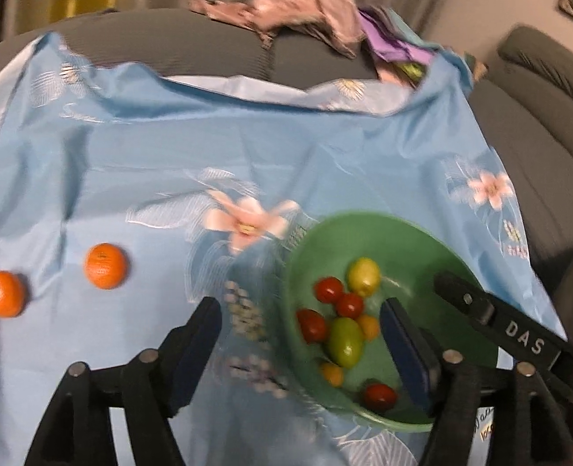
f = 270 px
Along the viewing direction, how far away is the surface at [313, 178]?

14.7 in

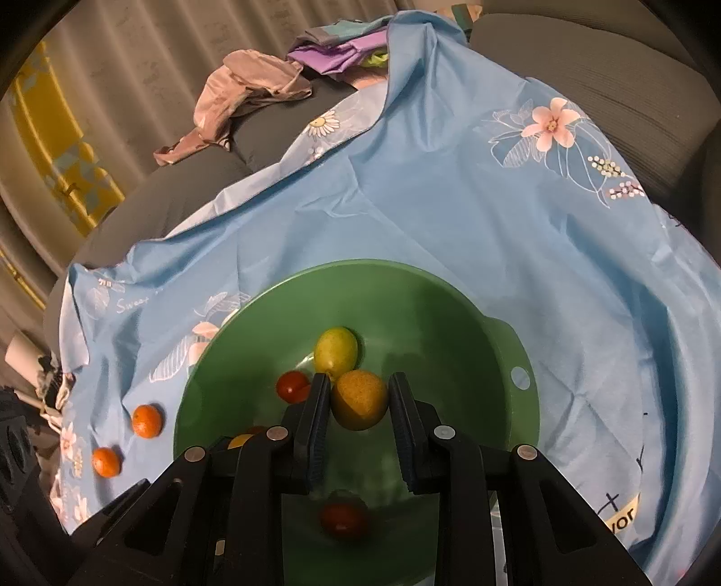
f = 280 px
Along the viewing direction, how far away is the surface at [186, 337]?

10.9 in

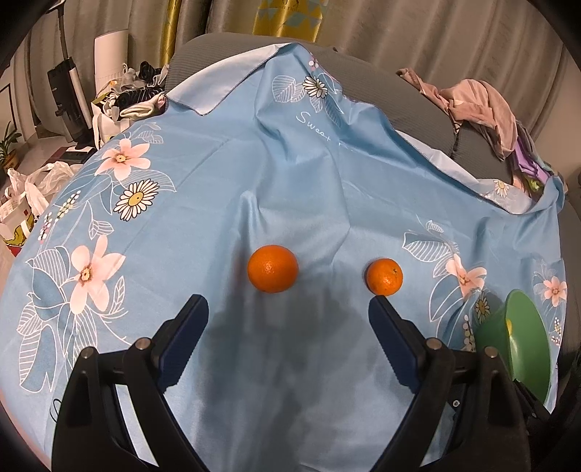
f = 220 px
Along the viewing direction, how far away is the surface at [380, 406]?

6.0 in

